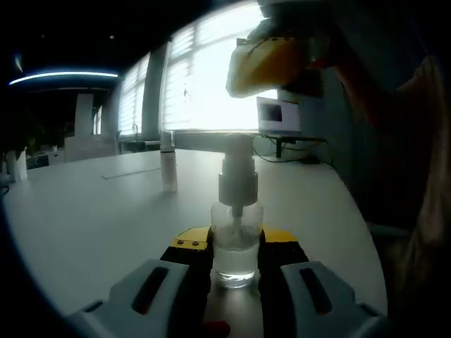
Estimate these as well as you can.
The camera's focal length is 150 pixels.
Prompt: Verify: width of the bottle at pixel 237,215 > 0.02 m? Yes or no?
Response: Yes

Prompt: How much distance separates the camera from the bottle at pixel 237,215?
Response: 7.8 cm

